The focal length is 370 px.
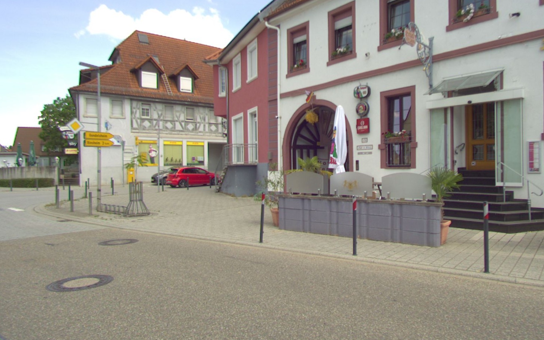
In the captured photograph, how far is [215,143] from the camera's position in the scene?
125 feet

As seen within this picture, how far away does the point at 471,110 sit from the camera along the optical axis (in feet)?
34.8

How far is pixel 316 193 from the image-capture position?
8.55 m

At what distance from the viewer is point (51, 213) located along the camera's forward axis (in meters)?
13.8

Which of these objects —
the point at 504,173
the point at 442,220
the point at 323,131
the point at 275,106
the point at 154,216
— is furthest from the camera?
the point at 275,106

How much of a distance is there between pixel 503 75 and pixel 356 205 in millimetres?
5390

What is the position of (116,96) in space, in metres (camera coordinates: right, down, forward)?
(-12.79, -5.93, 31.81)

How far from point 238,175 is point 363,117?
7.24 meters

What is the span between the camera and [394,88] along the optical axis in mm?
11582

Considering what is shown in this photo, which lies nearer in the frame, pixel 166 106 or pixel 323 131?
pixel 323 131

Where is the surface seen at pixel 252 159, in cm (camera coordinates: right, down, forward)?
(-95, -53, 1899)

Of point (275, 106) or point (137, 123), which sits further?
point (137, 123)

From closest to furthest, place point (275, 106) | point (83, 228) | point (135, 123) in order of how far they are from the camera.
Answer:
point (83, 228)
point (275, 106)
point (135, 123)

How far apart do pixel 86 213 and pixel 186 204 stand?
3425 millimetres

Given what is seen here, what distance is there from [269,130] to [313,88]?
3.07m

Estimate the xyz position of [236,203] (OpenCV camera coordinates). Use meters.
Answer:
(-1.41, 1.28, 15.02)

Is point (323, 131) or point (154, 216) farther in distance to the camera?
point (323, 131)

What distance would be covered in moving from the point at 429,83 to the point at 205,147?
27880mm

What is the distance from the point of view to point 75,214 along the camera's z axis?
13.2 meters

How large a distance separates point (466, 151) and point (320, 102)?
5535 mm

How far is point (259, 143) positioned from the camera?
17489 millimetres

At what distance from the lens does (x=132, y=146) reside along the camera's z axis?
32726mm

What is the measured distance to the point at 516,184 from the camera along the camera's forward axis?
8.99 metres
